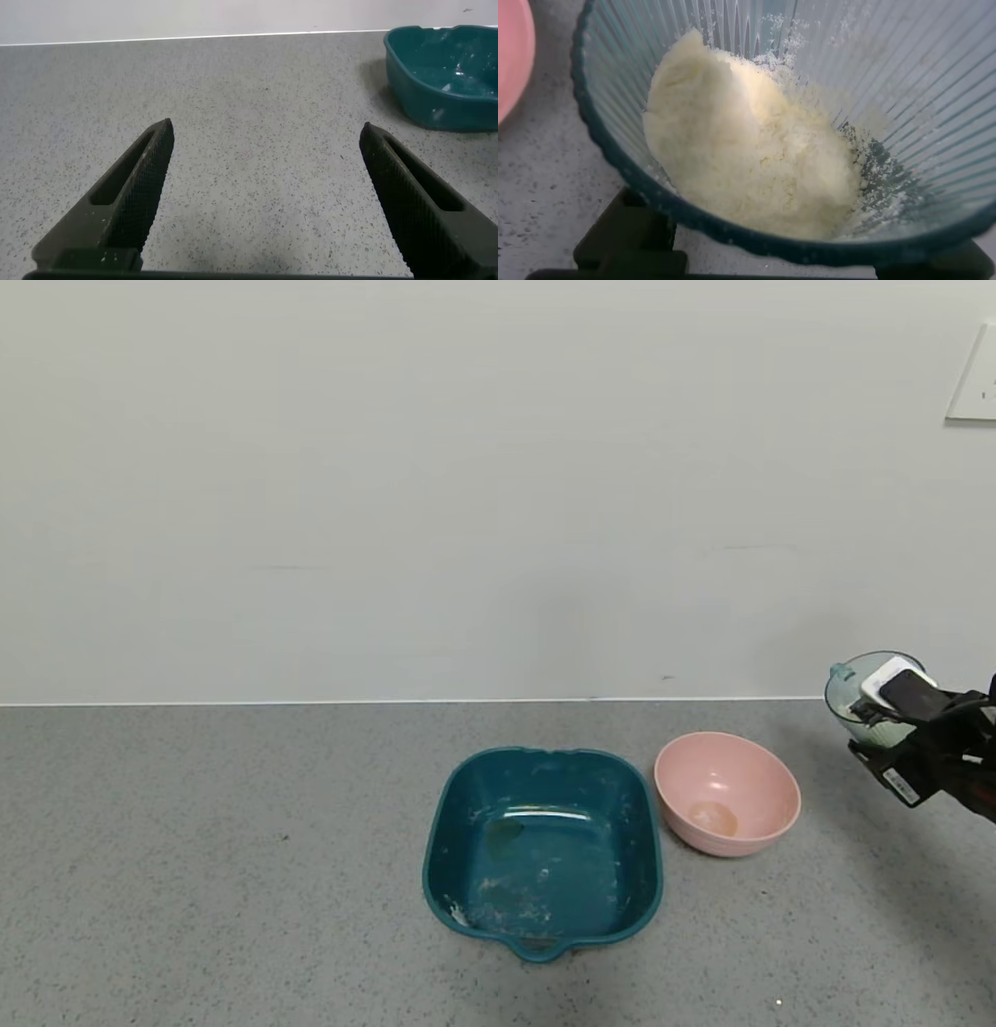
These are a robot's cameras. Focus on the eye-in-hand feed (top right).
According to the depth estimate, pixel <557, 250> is sixteen centimetres from the camera.
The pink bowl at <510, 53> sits eleven centimetres from the camera.
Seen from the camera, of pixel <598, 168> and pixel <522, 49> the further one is pixel <598, 168>.
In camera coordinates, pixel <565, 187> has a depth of seventeen centimetres.
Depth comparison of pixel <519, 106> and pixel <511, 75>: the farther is pixel <519, 106>.
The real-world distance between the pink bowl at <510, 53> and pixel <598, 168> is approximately nine centimetres.
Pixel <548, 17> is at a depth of eighteen centimetres.
